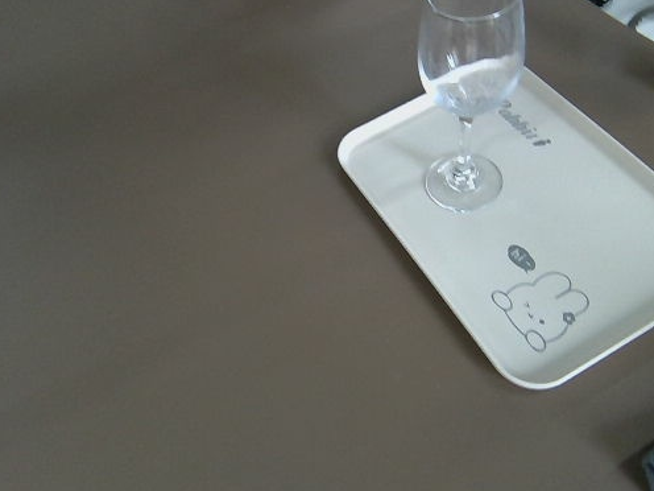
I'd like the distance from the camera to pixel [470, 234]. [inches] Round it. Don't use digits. Twenty-one inches.
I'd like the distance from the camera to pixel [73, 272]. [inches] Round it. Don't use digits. Twenty-three inches.
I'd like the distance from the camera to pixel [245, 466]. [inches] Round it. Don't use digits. Eighteen inches.
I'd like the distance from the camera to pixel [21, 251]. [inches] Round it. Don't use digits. Twenty-four inches.
